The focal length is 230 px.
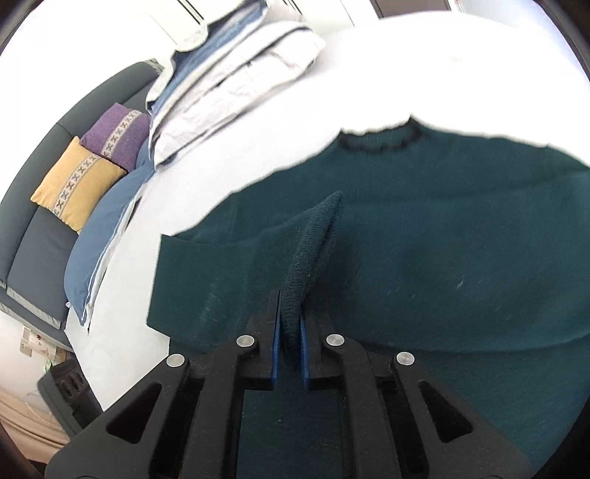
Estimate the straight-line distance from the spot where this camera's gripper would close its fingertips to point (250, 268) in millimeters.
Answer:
99

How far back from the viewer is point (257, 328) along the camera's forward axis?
90 millimetres

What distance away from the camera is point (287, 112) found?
41.0 cm

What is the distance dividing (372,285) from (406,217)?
0.212 feet

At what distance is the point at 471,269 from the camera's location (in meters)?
0.123

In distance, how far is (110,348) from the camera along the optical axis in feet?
0.995

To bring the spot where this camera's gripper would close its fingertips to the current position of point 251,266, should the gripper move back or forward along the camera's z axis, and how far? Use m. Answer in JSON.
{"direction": "forward", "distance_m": 0.090}

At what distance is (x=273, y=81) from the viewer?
49.4 cm

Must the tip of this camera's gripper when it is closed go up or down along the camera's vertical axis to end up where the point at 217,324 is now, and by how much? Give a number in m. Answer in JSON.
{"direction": "down", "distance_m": 0.041}

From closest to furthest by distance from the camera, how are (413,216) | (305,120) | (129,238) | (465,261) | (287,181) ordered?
(465,261), (413,216), (287,181), (305,120), (129,238)

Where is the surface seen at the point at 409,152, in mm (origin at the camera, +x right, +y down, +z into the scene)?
(124, -96, 206)

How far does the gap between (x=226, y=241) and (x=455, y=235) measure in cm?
23.6

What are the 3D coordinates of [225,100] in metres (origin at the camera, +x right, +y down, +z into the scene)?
(-0.188, -0.405, 0.545)

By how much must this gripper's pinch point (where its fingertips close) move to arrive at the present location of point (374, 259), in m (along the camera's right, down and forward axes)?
(0.062, -0.024, 0.038)

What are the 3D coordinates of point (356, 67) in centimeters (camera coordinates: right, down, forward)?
(15.0, -40.7, 40.2)

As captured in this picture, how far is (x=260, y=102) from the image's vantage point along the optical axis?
0.537m

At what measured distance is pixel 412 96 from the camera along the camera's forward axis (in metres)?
0.254

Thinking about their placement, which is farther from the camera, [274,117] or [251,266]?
[274,117]

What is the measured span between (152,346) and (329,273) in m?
0.249

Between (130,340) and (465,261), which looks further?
(130,340)

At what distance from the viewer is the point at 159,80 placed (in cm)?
65.5

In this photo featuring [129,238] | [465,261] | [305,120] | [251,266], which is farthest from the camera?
[129,238]

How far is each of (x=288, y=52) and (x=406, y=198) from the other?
1.726 feet

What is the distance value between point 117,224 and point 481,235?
96.9cm

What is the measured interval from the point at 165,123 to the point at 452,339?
3.011 feet

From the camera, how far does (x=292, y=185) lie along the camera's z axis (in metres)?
0.266
